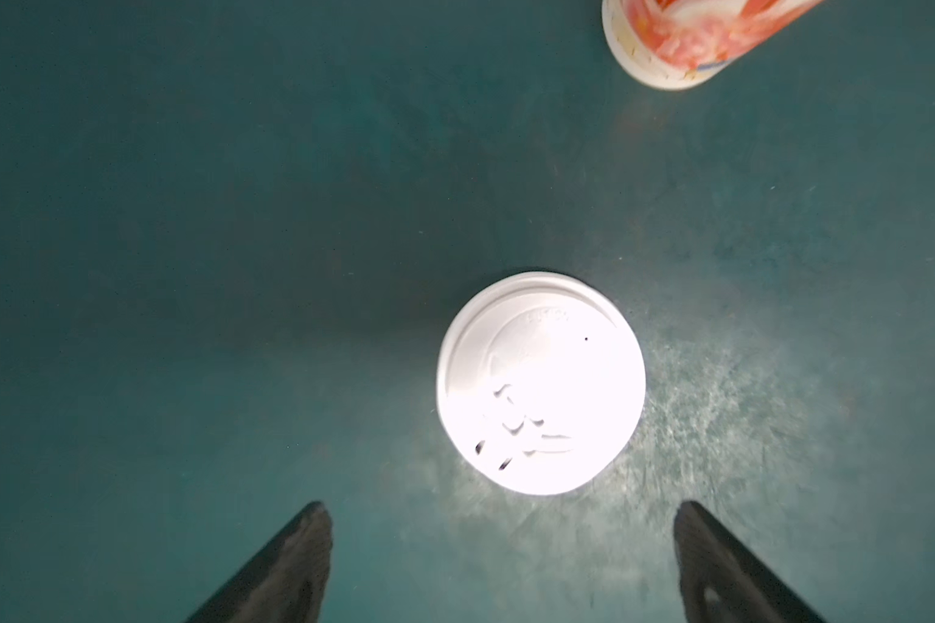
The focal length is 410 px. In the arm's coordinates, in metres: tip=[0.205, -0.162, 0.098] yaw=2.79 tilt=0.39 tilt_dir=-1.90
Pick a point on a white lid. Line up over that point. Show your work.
White lid: at (541, 365)
Spot straight below the gripper: (503, 415)
Offset right in the image ~ 0.016 m
Offset up in the image ~ 0.021 m
Image right, in the arm's axes = (cos(yaw), sin(yaw)) = (cos(2.79), sin(2.79)) = (-0.939, 0.344)
Image up, in the arm's axes = (-sin(yaw), cos(yaw)) = (-0.344, -0.939)
Move = offset right * image right + offset up * image up = 0.016 * (-0.939, 0.344) + 0.021 * (-0.344, -0.939) = (-0.022, -0.014) m
New position = tip + move = (0.205, -0.162) + (-0.022, -0.014) = (0.183, -0.176) m
Distance to move = sqrt((-0.022)**2 + (-0.014)**2) = 0.026 m
Lined up before moving (within 0.02 m)? 0.026 >= 0.02, so no
